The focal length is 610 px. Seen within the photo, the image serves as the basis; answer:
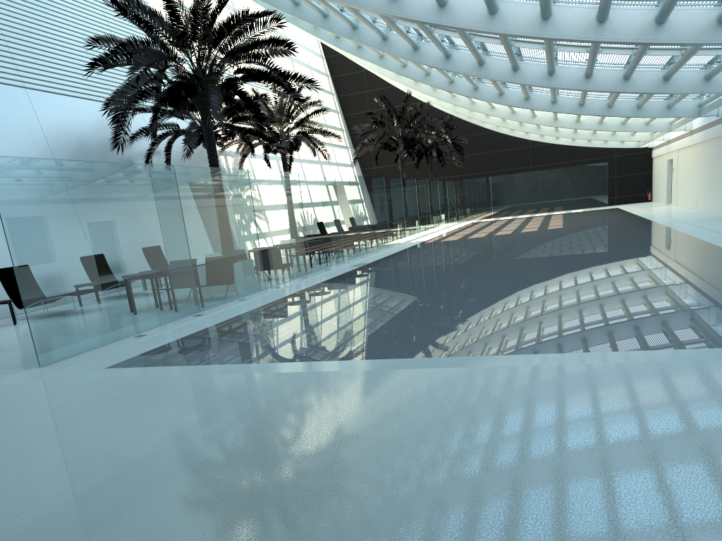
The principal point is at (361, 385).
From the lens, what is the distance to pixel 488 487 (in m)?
3.34

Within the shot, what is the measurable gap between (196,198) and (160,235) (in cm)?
147

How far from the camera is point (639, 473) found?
3.32m

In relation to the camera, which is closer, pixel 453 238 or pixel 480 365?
pixel 480 365

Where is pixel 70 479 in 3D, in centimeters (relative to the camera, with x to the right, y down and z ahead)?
(-196, 64, 414)

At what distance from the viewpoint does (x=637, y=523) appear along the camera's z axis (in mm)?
2832

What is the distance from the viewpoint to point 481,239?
75.2 feet

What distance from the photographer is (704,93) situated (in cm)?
1571

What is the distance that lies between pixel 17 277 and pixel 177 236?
364 cm

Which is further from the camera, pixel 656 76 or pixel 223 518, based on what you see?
pixel 656 76

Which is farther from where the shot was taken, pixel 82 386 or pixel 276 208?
pixel 276 208

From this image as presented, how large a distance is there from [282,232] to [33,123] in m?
7.86

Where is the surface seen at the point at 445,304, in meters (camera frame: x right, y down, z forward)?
(1.33, -1.26, 9.62)

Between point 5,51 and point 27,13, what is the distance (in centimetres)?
192

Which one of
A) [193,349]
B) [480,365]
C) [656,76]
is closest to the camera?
[480,365]

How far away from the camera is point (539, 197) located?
39.2 metres

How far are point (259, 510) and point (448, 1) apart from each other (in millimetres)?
11380

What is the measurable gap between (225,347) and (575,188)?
118ft

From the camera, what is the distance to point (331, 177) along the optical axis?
18364 mm

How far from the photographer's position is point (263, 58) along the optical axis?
12.9 m

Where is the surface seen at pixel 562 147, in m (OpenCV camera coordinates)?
(12.83, -15.13, 39.17)

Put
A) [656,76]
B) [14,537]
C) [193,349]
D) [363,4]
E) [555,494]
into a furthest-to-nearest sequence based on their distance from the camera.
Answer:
[656,76], [363,4], [193,349], [14,537], [555,494]

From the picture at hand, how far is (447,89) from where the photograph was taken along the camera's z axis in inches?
904
